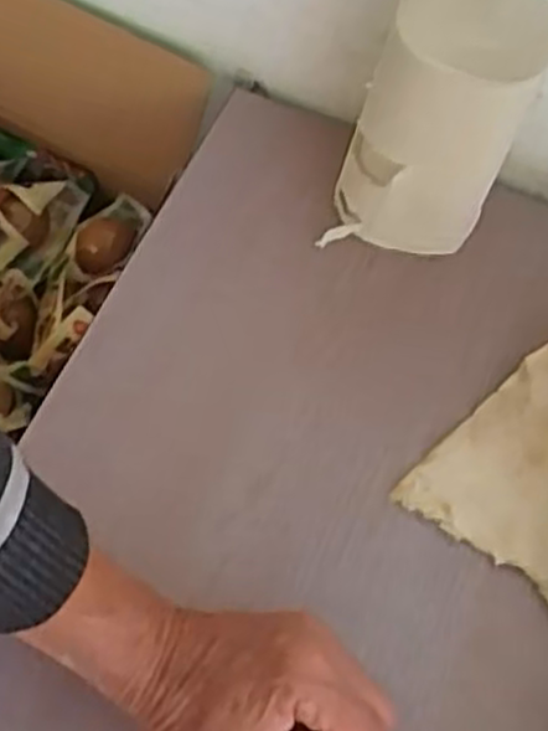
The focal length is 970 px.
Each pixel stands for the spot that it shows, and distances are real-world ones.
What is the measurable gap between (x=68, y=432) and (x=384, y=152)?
0.216 metres

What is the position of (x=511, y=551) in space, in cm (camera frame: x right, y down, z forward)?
(11.4, 8.9, 48.2)

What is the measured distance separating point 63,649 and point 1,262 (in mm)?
383

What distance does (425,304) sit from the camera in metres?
0.539

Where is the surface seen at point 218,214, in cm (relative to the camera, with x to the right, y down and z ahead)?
(-3.1, -8.5, 53.8)

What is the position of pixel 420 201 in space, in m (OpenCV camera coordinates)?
(0.077, -0.087, 0.511)

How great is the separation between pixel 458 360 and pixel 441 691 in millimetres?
168

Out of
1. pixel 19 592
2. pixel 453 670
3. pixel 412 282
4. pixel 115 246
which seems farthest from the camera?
pixel 115 246

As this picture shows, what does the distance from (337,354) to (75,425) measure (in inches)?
5.64

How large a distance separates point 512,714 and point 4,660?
0.230m

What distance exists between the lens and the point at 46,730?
42.5 centimetres

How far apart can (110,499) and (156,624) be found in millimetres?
84

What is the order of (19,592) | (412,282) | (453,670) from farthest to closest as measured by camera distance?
(412,282)
(453,670)
(19,592)

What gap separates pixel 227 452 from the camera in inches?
19.16

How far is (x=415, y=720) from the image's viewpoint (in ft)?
1.462

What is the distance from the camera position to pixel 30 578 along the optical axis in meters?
0.357

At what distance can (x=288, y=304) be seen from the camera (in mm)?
525

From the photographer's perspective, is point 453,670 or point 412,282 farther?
point 412,282

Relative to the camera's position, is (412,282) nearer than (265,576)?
No

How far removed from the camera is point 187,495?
47.3 centimetres

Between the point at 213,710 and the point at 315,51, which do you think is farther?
the point at 315,51

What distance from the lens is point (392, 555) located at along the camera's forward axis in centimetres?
47.8

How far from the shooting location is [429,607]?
46.8 centimetres
